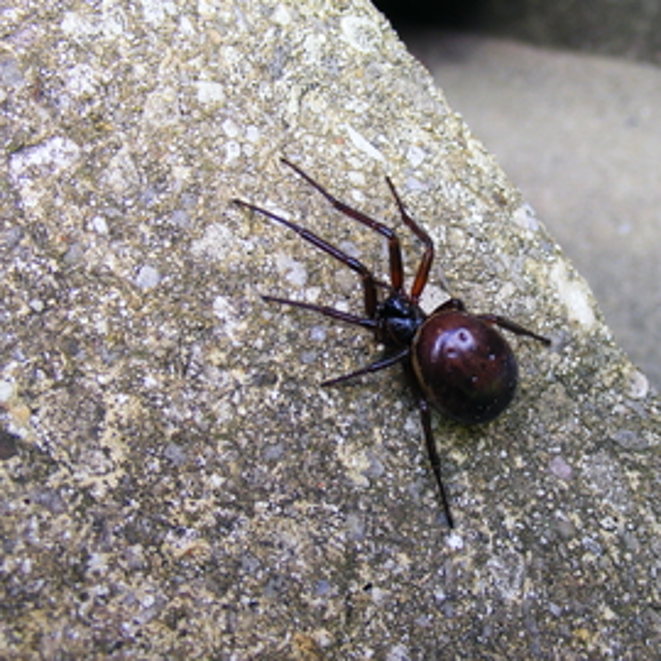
- depth from camera for the spider located at (417, 336)
Answer in cm. Reply in plain English.
- The distance from the camera to the spider located at (417, 336) is 7.9 centimetres.
